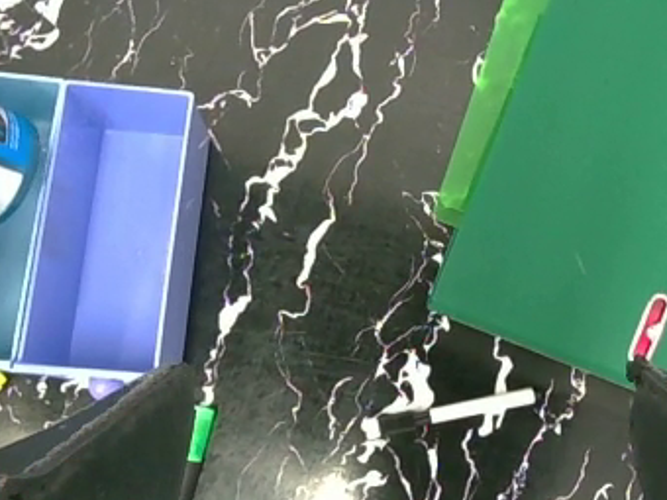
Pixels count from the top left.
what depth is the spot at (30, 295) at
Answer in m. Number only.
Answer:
0.437
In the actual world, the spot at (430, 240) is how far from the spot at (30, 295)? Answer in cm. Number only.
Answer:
24.1
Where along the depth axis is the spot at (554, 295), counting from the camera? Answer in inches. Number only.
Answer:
16.1
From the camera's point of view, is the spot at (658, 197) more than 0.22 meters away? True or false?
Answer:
True
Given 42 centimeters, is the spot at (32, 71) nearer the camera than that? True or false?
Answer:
False
